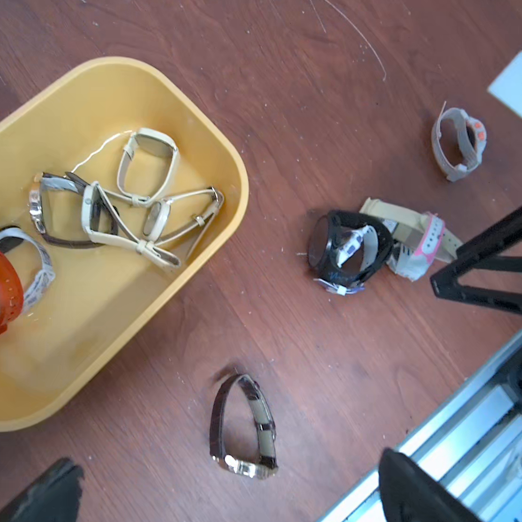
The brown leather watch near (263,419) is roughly 0.053m across.
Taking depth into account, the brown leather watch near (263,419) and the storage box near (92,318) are 0.161m apart.
